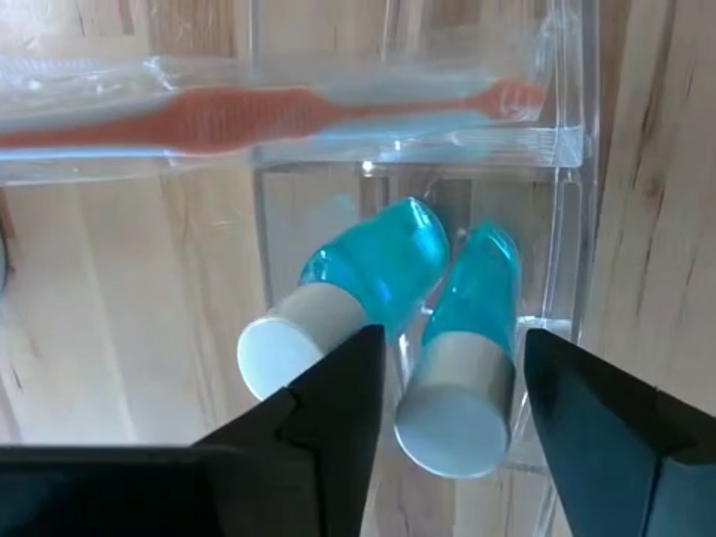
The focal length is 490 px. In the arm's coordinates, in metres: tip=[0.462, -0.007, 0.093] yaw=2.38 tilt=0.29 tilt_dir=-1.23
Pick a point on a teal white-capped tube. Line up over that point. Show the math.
Teal white-capped tube: pixel (463, 351)
Where the gripper would land: (456, 357)
Error right in the image ≈ 0.004 m
Error up in the image ≈ 0.006 m
Image right, in the arm's axes = (cos(yaw), sin(yaw)) = (cos(2.38), sin(2.38)) = (-0.724, 0.690)
Image up, in the arm's axes = (-sin(yaw), cos(yaw)) = (-0.690, -0.724)
Move = error right × image right + error up × image up = 0.004 × (-0.724, 0.690) + 0.006 × (-0.690, -0.724) = (-0.007, -0.002) m
Target = tip + move = (0.462, -0.007) + (-0.007, -0.002) = (0.455, -0.009) m
Length of the move = √((-0.007)² + (-0.002)²) = 0.007 m
Already lined up (within 0.02 m)? 0.007 < 0.02, so yes
